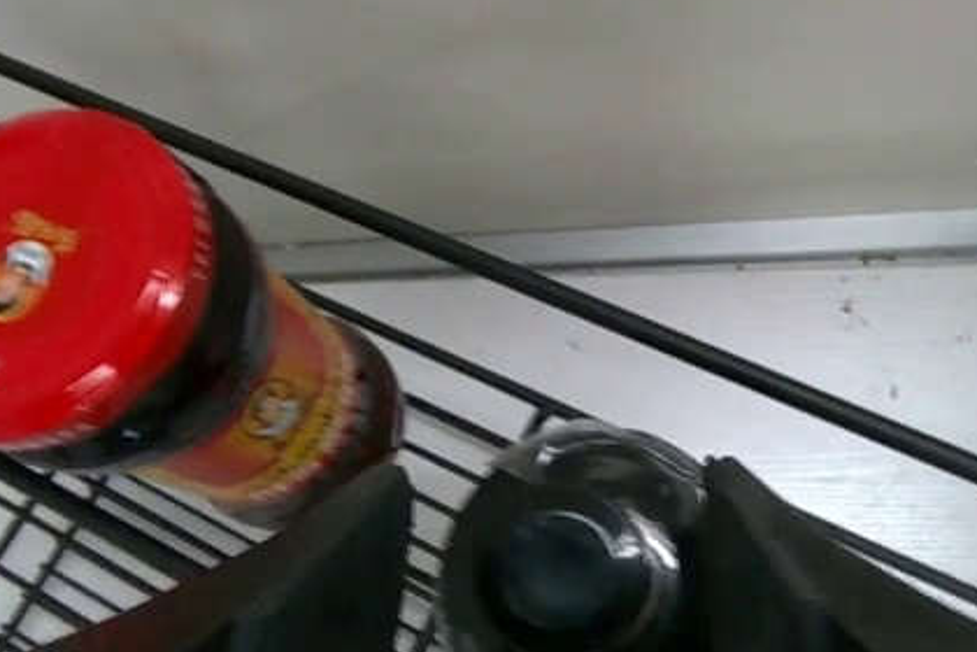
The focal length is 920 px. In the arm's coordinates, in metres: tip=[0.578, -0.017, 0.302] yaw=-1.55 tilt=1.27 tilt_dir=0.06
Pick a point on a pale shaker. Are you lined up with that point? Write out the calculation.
Pale shaker: at (580, 599)
Where the gripper would land if lowered straight down: (560, 486)
Error right in the image ≈ 0.004 m
Error up in the image ≈ -0.019 m
Image right, in the arm's axes = (cos(yaw), sin(yaw)) = (cos(-1.55), sin(-1.55)) = (0.021, -1.000)
Image up, in the arm's axes = (-sin(yaw), cos(yaw)) = (1.000, 0.021)
Move = error right × image right + error up × image up = 0.004 × (0.021, -1.000) + (-0.019) × (1.000, 0.021) = (-0.019, -0.004) m
Goal = tip + move = (0.578, -0.017) + (-0.019, -0.004) = (0.559, -0.021) m
Length of the move = √((-0.019)² + (-0.004)²) = 0.019 m
Lined up (within 0.02 m)? 0.019 < 0.02, so yes
